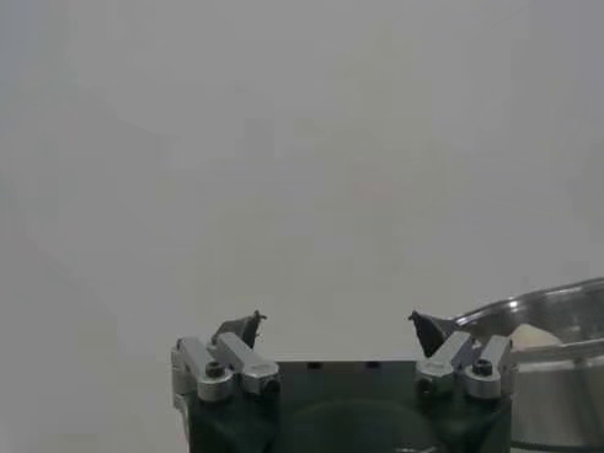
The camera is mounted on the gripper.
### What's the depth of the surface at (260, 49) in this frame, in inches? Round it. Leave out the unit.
25

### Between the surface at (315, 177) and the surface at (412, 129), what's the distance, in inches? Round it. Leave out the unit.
7

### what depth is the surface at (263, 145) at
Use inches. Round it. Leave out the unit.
25

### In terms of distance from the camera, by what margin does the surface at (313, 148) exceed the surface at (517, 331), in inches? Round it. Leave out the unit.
7

